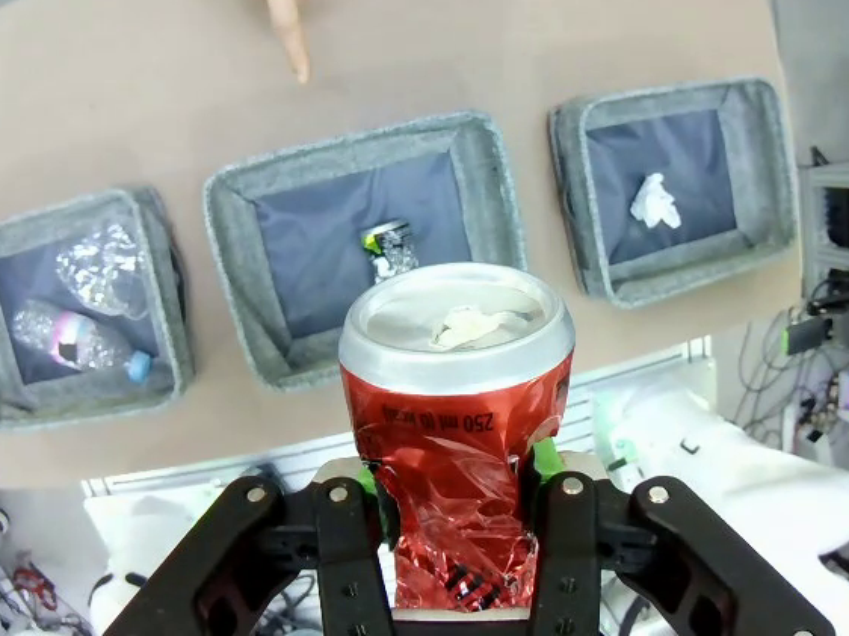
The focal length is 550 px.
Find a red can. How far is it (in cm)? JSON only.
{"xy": [455, 349], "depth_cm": 11.2}
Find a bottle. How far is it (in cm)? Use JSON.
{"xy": [79, 342], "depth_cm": 49.3}
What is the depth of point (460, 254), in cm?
59.4
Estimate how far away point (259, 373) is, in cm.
50.2
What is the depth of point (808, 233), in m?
1.647
